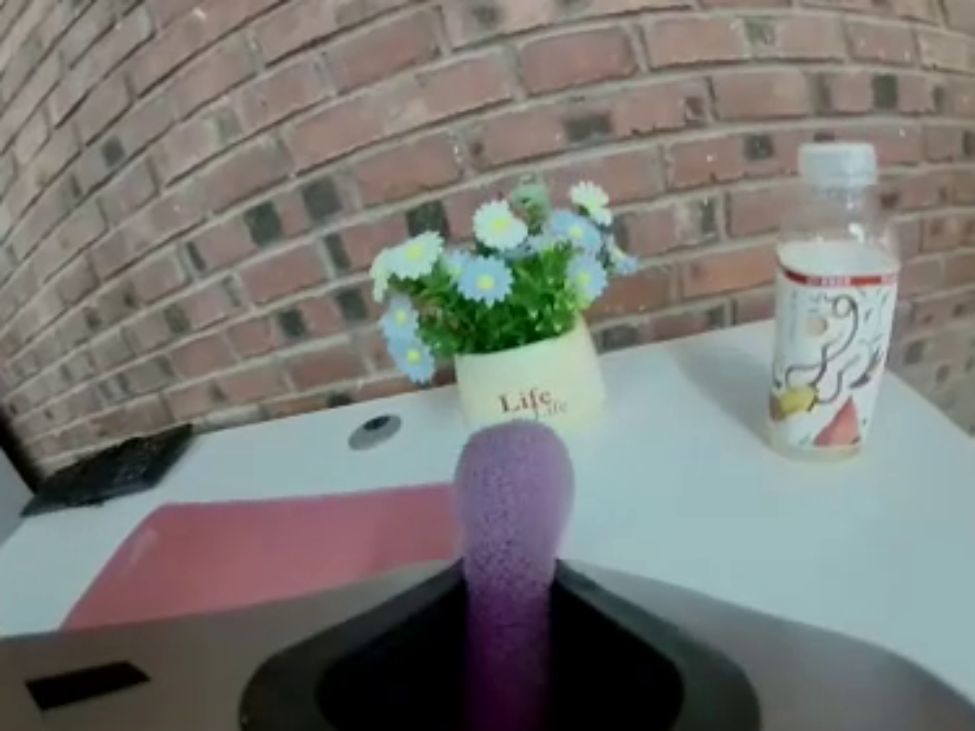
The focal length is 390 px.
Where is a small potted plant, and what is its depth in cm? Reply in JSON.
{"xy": [539, 256], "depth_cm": 25.6}
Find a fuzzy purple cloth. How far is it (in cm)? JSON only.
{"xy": [516, 487], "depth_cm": 9.7}
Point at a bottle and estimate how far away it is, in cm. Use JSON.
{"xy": [838, 251], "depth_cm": 15.8}
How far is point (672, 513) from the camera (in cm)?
21.6
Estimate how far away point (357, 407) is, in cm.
44.5
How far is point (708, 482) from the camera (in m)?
0.228
